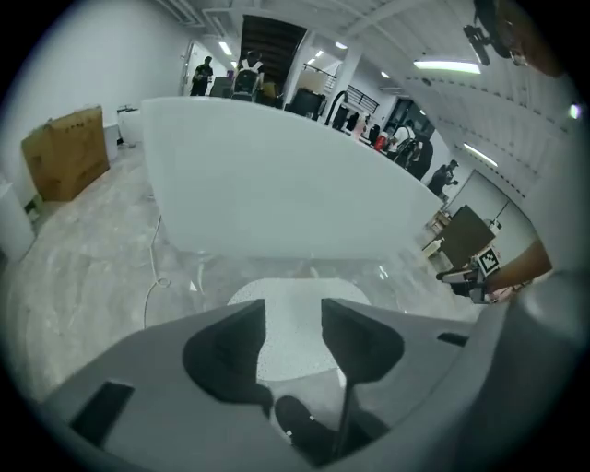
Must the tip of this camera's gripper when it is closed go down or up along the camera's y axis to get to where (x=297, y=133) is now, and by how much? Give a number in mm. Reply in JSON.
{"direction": "up", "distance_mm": 342}

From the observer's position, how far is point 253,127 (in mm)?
324

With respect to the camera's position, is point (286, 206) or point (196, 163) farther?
point (286, 206)

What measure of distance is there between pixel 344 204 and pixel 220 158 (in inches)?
19.22

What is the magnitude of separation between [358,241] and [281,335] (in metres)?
0.619

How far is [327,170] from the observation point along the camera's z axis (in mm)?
451

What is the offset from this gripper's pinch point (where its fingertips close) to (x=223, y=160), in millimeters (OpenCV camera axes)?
(-210, -265, 253)

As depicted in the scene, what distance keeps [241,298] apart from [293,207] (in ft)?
1.271

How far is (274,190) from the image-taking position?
0.466 m

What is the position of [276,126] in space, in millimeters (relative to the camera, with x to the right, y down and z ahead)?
(-44, -294, 334)

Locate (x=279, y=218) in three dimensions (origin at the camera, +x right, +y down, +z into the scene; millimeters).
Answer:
(-49, -54, 552)

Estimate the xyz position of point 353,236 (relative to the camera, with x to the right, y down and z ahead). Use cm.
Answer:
(33.4, 2.2, 72.2)

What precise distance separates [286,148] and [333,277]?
592 millimetres

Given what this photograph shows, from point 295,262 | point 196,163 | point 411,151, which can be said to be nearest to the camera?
point 196,163

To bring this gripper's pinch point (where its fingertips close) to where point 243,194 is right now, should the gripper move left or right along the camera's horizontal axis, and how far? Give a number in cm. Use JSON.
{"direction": "left", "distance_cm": 17.1}

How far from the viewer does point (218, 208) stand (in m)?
0.465

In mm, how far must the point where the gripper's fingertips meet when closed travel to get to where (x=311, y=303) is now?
475

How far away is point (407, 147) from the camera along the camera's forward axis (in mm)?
1955

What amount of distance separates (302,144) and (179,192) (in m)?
0.432

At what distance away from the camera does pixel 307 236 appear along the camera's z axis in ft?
2.127

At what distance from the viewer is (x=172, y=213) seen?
429 mm

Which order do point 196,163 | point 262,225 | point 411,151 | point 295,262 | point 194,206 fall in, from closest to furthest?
point 196,163 < point 194,206 < point 262,225 < point 295,262 < point 411,151

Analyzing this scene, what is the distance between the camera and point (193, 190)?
0.397 metres

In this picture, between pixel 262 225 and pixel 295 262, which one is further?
pixel 295 262

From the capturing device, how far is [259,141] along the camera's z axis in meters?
0.351

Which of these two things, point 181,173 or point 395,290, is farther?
point 395,290

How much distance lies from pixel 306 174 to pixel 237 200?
253 mm
